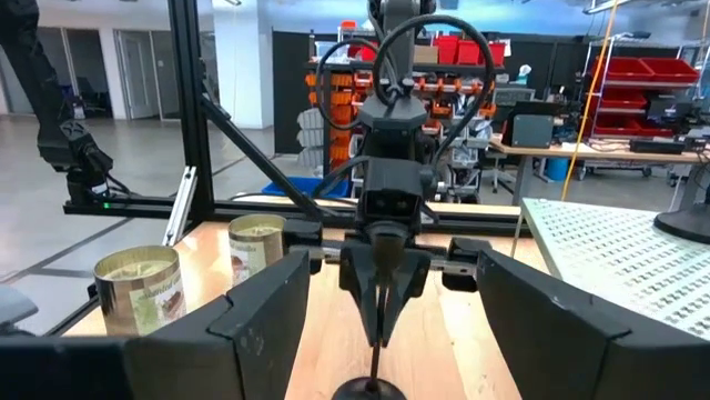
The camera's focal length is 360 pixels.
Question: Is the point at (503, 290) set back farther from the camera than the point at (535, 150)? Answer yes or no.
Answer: no

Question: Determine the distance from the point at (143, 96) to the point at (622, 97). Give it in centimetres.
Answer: 601 centimeters

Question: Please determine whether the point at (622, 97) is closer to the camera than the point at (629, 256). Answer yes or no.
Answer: no

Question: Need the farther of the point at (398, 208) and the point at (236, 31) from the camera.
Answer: the point at (236, 31)

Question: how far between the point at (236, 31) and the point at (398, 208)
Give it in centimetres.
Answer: 510 centimeters

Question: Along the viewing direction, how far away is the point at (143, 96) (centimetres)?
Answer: 494 centimeters

